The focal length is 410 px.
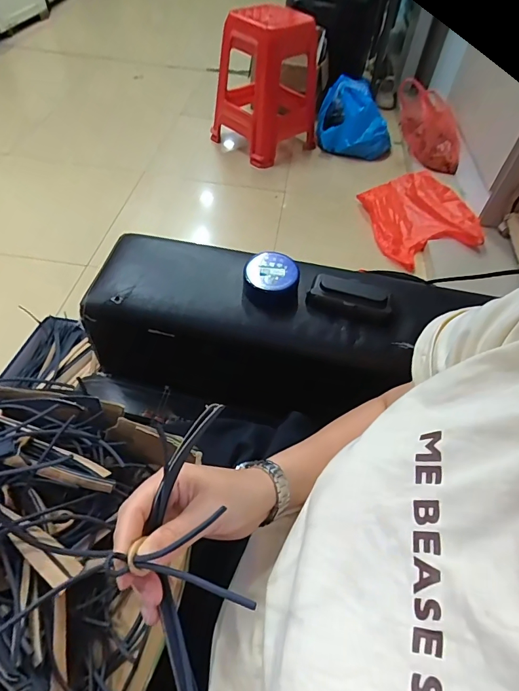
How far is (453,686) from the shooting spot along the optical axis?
0.580 ft

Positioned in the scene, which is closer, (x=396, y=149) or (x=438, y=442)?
(x=438, y=442)

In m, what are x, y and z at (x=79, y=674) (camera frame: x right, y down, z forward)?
(-0.140, 0.256, 0.319)

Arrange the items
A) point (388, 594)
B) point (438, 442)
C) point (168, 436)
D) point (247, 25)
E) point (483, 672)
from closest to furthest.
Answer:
point (483, 672), point (388, 594), point (438, 442), point (168, 436), point (247, 25)

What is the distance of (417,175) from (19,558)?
1548mm

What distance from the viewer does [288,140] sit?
1.733m

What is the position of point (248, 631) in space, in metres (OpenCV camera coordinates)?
(-0.008, 0.215, 0.307)

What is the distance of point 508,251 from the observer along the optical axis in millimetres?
1347

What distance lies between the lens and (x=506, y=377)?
0.241 metres

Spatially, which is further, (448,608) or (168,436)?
(168,436)

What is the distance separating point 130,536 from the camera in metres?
0.253

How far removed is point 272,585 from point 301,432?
0.202 m

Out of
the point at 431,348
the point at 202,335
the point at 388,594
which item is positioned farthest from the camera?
the point at 202,335

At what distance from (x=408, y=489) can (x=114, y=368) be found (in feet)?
1.602

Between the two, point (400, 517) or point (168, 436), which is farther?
point (168, 436)

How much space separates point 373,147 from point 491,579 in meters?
1.793

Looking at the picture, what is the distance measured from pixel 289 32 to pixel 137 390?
1269mm

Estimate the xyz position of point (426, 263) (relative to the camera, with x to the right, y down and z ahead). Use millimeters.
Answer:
(554, -273, 1362)

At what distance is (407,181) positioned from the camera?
144.1cm

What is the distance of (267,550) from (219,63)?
2135mm

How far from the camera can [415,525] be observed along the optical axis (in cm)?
22.7

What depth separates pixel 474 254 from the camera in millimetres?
1325

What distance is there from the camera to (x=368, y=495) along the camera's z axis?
0.252 m
